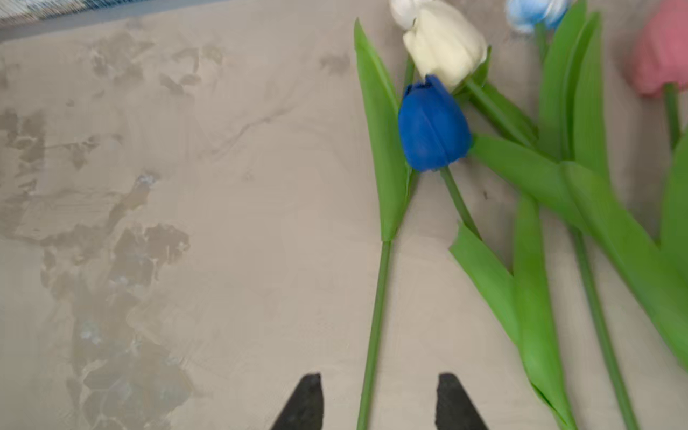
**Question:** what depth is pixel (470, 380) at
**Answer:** 183 millimetres.

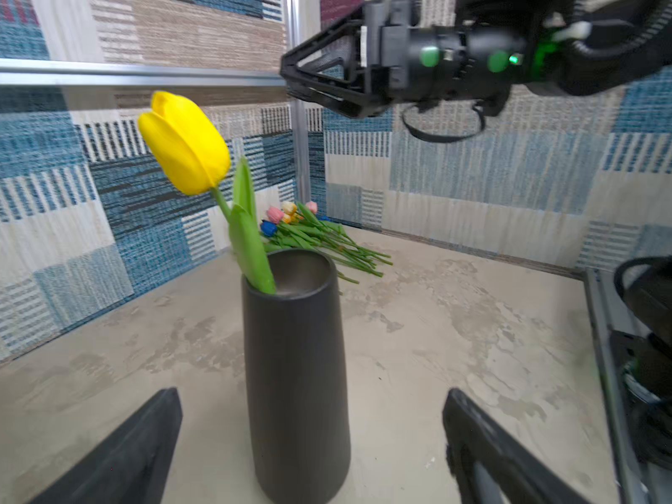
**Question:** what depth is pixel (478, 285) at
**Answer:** 581 millimetres.

